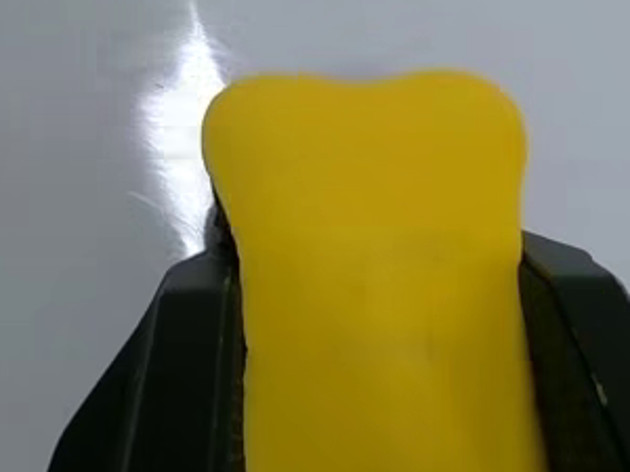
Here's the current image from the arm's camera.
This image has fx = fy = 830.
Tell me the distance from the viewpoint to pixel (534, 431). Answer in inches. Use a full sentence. From where the picture was taken, pixel (534, 431) is about 3.2 inches away.
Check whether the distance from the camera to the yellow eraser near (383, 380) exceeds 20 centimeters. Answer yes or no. No
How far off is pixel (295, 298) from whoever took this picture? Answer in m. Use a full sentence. The camera is separated from pixel (295, 298) by 0.087 meters.
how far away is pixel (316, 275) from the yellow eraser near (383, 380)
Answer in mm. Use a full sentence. The direct distance between the yellow eraser near (383, 380) and pixel (316, 275) works out to 13 millimeters.
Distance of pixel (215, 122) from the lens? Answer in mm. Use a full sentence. Relative to the camera, pixel (215, 122) sits at a depth of 96 millimeters.
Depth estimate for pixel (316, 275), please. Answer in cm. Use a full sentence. The estimated depth of pixel (316, 275) from the camera is 8.8 centimeters.
